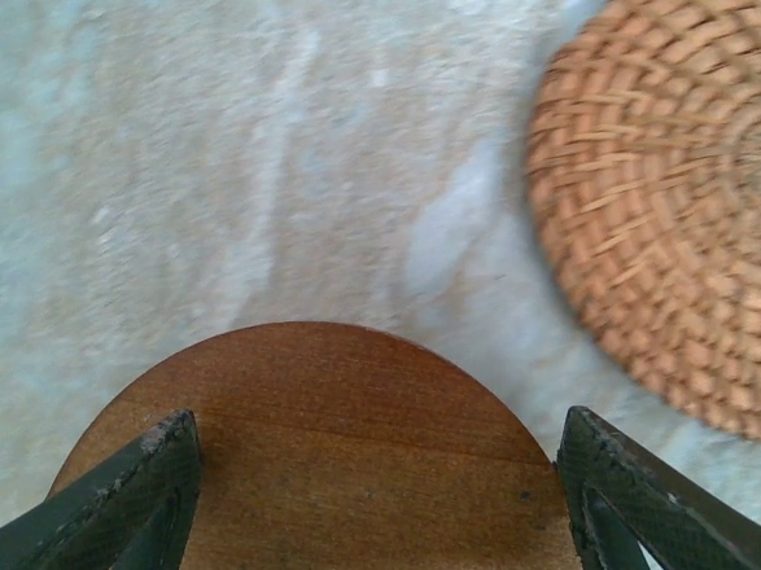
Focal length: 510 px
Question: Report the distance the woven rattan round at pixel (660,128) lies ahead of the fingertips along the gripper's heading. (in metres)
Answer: roughly 0.038 metres

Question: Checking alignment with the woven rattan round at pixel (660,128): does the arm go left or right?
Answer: right

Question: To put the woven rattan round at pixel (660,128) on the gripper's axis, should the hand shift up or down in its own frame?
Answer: up

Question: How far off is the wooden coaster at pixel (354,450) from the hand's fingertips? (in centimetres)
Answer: roughly 0.5 centimetres

